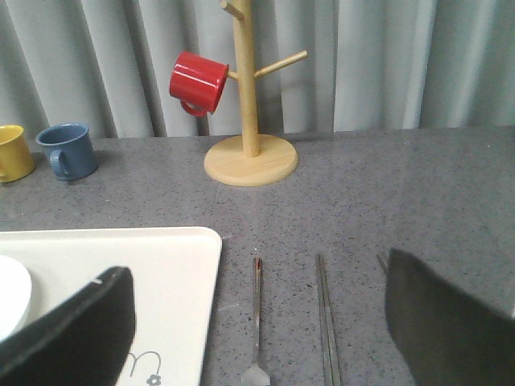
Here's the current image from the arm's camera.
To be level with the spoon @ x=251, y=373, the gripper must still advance 16 cm.
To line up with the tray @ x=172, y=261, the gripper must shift left.
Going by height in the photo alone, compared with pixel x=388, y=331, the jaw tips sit higher.
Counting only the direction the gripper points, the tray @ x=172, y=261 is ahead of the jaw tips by 29 cm.
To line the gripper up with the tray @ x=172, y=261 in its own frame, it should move 10 cm left and 17 cm down.
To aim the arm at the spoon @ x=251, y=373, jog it 1 cm left and 20 cm down.
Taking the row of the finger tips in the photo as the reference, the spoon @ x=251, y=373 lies below it.
